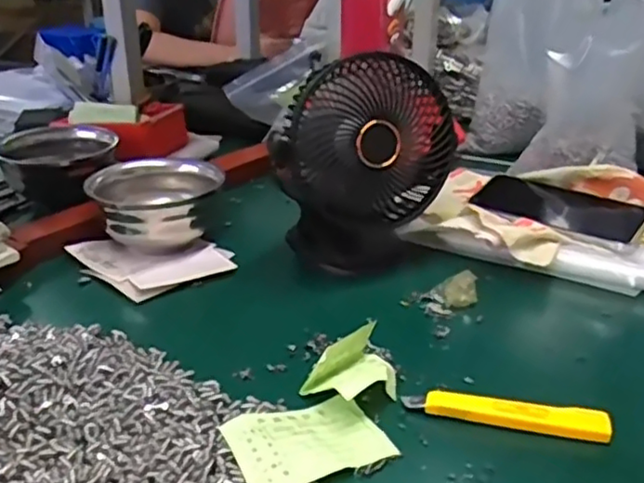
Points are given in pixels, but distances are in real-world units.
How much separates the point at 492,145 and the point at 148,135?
44.8cm

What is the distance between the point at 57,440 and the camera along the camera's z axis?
40.5 centimetres

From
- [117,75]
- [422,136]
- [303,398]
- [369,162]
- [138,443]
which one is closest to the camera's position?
[138,443]

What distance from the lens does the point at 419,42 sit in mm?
1022

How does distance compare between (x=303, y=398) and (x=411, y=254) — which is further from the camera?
(x=411, y=254)

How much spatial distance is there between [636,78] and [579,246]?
0.24 metres

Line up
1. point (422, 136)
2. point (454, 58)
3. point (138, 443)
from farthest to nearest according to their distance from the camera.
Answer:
point (454, 58), point (422, 136), point (138, 443)

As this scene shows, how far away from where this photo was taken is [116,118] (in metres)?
0.81

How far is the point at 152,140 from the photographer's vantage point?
0.82 m

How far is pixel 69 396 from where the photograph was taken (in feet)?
1.42

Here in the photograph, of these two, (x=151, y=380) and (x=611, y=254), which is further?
(x=611, y=254)

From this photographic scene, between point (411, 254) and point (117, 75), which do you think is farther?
point (117, 75)

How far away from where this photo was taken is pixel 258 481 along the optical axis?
0.37 metres

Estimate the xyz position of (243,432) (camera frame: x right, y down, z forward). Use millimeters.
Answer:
(-47, 115, 399)

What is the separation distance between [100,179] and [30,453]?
0.29 m

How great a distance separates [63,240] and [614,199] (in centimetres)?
54.0

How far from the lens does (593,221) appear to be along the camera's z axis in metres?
0.70

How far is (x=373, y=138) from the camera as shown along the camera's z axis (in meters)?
0.55

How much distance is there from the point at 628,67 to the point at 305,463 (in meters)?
0.55

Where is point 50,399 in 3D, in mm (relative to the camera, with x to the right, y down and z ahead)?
(-173, 101, 427)

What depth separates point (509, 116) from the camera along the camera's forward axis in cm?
85.2

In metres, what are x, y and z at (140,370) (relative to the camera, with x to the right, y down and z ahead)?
(-0.126, 0.089, 0.463)

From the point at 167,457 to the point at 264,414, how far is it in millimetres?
63
